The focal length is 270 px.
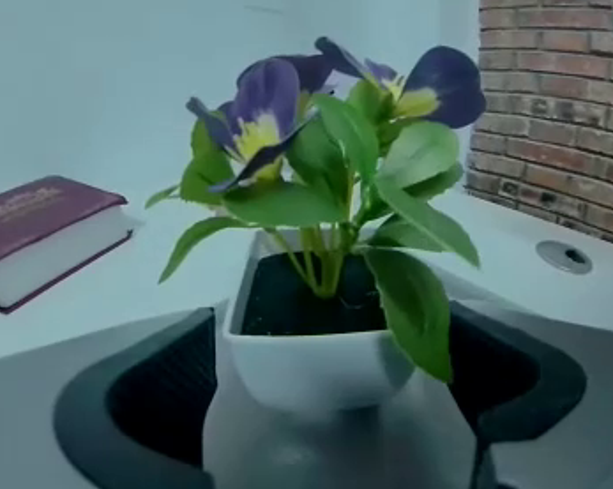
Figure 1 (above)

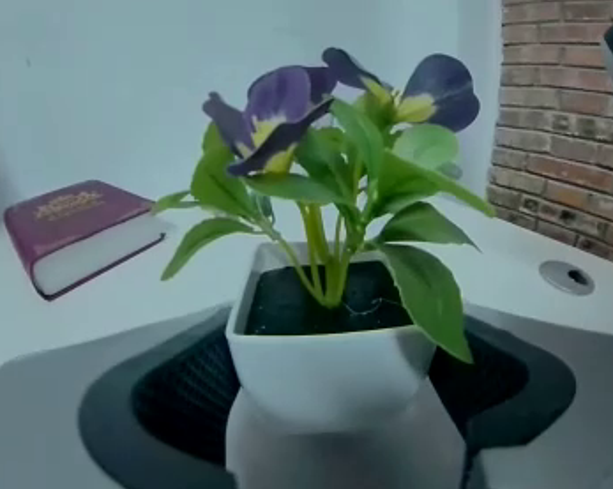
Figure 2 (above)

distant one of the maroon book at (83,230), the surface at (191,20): surface at (191,20)
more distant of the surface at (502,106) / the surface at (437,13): surface at (502,106)
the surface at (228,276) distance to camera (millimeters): 258
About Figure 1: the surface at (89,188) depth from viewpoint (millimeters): 268
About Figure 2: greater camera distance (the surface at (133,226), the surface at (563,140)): surface at (563,140)
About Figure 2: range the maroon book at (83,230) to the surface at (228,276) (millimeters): 159
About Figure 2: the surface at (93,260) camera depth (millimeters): 237
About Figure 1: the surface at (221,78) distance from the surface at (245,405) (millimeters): 456
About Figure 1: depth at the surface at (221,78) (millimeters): 385
